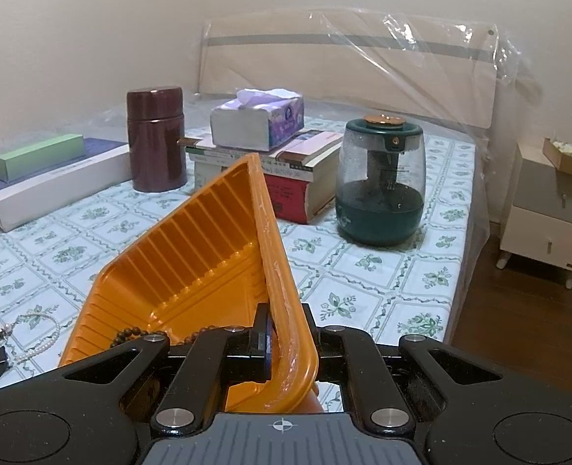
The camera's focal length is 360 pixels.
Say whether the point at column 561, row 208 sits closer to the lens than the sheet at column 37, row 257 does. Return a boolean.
false
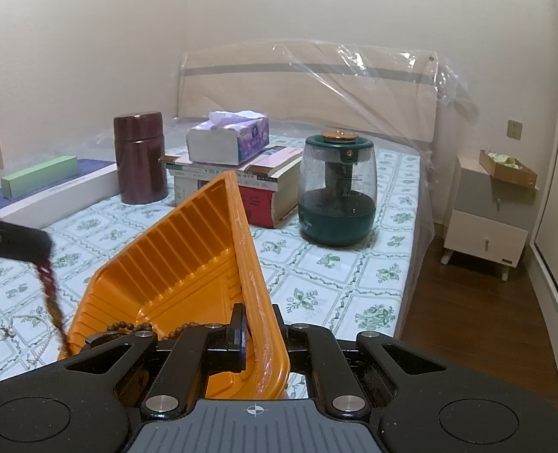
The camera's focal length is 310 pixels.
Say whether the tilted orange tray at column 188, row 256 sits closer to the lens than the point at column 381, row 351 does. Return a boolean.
false
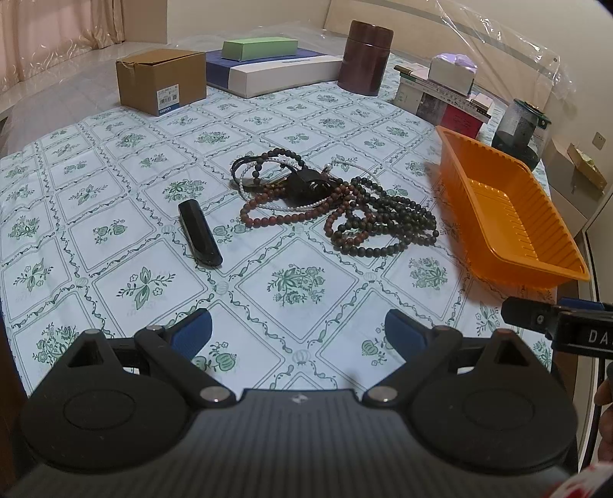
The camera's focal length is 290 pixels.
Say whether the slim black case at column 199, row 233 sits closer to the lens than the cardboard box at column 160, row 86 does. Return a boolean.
true
